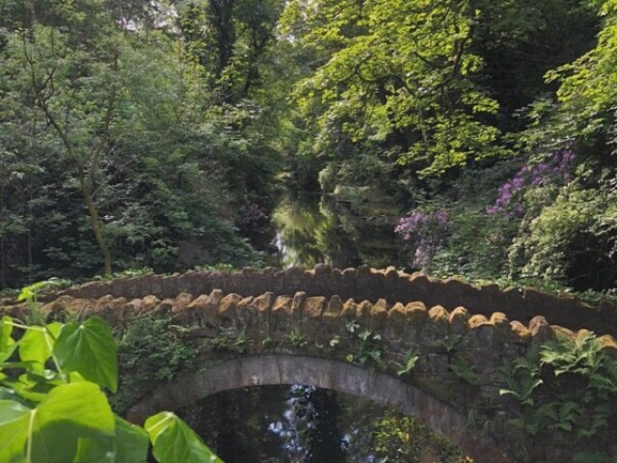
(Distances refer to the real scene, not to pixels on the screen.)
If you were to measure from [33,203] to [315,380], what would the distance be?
20.2 feet

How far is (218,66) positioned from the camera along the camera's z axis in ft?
63.8

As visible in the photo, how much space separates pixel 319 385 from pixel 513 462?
4.99 ft

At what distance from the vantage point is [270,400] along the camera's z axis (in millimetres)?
7605

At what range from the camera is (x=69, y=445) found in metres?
0.50

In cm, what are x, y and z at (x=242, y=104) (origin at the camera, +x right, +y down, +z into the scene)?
(-174, -334, 1388)

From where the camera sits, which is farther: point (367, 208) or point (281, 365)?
point (367, 208)

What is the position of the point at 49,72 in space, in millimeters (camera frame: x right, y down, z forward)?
(-4076, -2497, 8297)

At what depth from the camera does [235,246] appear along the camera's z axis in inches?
436

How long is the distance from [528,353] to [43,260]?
8.17 meters

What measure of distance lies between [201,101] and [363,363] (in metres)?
9.98

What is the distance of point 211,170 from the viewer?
43.0 ft

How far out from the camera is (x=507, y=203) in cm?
954

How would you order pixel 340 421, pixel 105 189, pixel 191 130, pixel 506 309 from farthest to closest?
pixel 191 130 > pixel 105 189 > pixel 340 421 > pixel 506 309

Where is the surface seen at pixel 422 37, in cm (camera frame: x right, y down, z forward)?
(166, -282, 764)

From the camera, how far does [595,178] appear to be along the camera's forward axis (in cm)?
755

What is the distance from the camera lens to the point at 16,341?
0.71 meters

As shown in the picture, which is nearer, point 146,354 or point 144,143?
point 146,354

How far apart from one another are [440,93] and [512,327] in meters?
5.28

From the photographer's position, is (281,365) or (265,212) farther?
(265,212)

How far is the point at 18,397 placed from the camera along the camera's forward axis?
603 mm

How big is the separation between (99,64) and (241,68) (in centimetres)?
1079

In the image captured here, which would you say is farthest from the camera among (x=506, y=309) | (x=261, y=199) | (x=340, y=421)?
(x=261, y=199)
